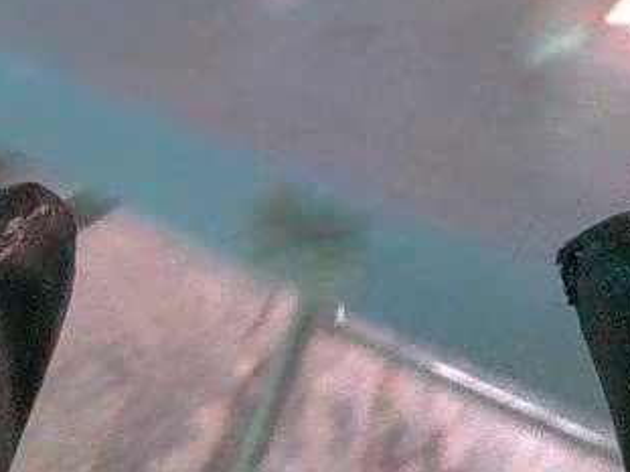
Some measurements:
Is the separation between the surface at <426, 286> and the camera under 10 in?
yep
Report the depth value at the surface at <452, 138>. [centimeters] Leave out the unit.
23.4
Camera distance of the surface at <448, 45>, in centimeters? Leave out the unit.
28.0
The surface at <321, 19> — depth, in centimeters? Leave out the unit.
29.2
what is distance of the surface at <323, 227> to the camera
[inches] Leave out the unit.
8.6
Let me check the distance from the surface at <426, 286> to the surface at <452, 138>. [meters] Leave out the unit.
0.049
